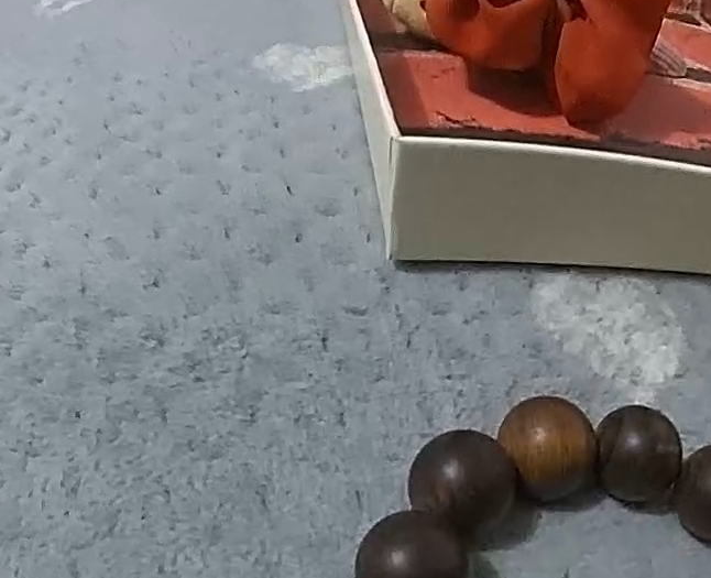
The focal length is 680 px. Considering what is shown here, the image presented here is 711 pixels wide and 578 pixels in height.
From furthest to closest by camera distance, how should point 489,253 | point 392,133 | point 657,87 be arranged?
point 657,87
point 489,253
point 392,133

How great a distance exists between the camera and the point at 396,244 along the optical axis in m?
0.16

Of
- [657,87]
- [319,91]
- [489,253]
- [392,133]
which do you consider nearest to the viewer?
[392,133]

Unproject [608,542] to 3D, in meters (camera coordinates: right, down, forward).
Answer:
(0.049, 0.046, 0.117)

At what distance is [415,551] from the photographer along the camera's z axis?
98 millimetres

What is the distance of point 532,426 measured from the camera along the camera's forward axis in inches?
4.72

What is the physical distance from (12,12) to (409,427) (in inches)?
12.16

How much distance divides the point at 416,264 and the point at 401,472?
59mm

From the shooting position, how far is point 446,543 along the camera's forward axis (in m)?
0.10

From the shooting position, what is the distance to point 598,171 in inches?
5.81

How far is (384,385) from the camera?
0.460ft

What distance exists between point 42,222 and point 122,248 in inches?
1.13

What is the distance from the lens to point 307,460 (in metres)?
0.13

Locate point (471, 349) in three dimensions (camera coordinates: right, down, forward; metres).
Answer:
(0.026, 0.013, 0.149)

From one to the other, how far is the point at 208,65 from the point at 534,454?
0.625ft

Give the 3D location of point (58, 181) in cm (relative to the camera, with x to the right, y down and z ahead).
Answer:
(-8.6, -3.5, 18.7)

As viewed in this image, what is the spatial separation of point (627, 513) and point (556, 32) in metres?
0.15

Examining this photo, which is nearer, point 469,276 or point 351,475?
point 351,475

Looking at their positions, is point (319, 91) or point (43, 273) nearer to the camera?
point (43, 273)

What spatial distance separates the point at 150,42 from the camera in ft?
0.86

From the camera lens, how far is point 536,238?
0.16 m

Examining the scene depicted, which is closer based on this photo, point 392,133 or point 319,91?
point 392,133

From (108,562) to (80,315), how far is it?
0.206 feet
